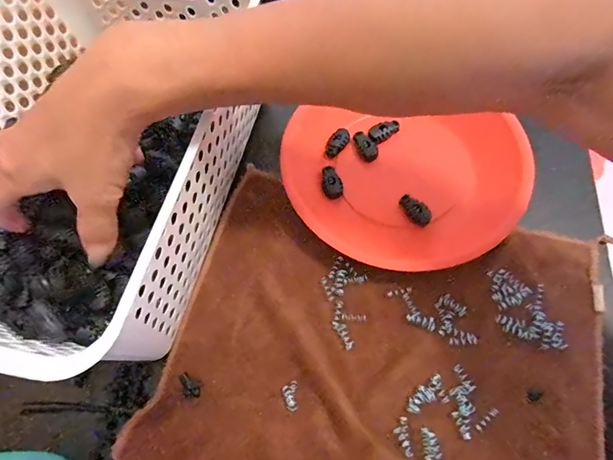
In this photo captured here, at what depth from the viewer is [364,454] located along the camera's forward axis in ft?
0.840

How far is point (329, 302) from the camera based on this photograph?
0.301 m

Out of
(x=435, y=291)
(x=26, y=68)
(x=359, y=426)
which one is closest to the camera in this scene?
(x=359, y=426)

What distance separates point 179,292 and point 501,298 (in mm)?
231

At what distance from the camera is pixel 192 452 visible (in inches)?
9.85

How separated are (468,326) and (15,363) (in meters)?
0.273

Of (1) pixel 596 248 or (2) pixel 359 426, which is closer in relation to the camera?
(2) pixel 359 426

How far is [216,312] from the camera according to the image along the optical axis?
305mm

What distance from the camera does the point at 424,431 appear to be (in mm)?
262

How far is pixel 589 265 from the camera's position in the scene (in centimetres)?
30.0

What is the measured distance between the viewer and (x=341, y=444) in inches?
10.15

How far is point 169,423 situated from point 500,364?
0.745 ft

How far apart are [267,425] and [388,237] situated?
0.528 feet

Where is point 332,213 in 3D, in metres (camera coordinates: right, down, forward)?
(0.021, -0.013, 0.320)

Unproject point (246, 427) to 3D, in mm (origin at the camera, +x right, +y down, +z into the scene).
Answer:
(-40, 131, 262)

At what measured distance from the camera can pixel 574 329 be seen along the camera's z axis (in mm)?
284

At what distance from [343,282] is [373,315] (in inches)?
1.29

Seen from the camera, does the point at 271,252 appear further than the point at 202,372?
Yes

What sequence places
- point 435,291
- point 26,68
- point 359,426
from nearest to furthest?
point 359,426, point 435,291, point 26,68

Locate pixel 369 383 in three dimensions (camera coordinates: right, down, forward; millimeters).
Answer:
(43, 107, 277)

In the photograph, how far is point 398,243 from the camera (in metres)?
0.308

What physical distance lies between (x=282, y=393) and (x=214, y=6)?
12.17 inches

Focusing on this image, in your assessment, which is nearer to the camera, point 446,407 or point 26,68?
point 446,407
